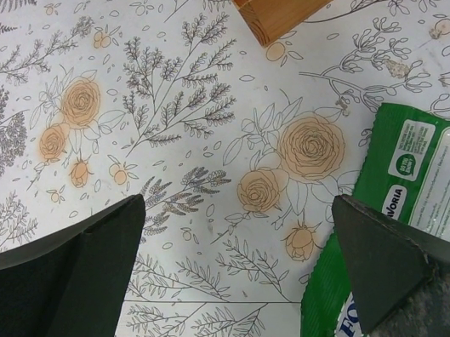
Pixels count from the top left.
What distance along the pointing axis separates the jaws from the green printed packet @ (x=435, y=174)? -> Projected onto the approach axis, the distance from the fingertips to the green printed packet @ (x=435, y=174) comes to 0.013 m.
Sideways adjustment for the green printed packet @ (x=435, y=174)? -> Compared with the fingertips, the green printed packet @ (x=435, y=174) sits off to the side by 0.091 m to the right.
